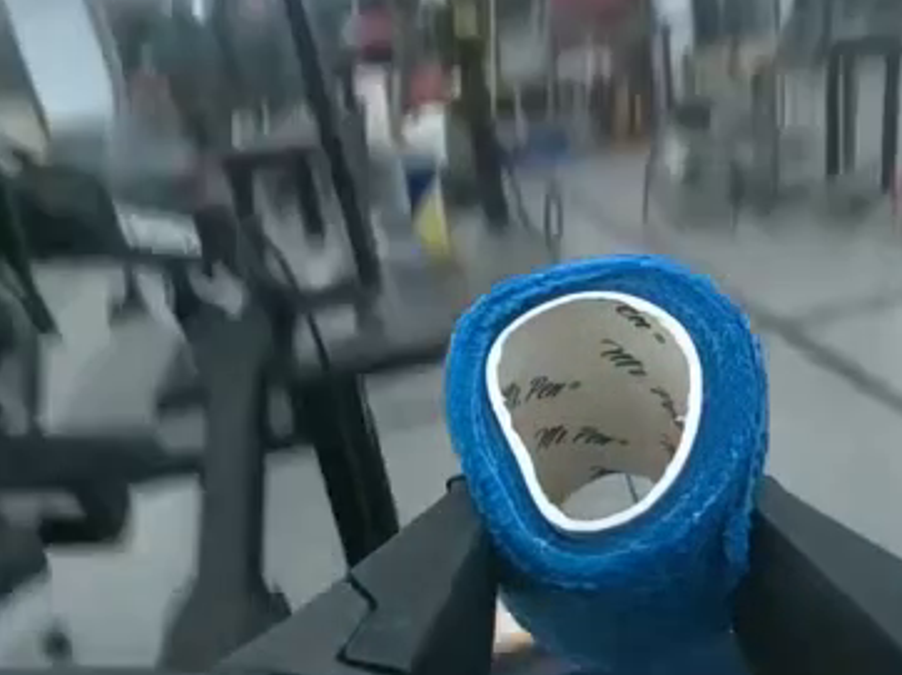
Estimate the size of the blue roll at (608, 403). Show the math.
Actual size ≈ 5.1 cm
Opposite edges: (567, 265), (681, 647)
Size in the image = √((681 - 567)² + (647 - 265)²) = 399 px
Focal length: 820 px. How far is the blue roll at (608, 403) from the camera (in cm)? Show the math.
Depth = focal length · actual size / size in the image = 820 · 5.1 / 399 = 10.5 cm
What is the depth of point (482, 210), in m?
1.39
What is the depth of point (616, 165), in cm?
352.2
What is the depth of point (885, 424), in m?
2.30
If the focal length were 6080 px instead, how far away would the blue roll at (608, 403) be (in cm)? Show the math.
Depth = focal length · actual size / size in the image = 6080 · 5.1 / 399 = 77.7 cm
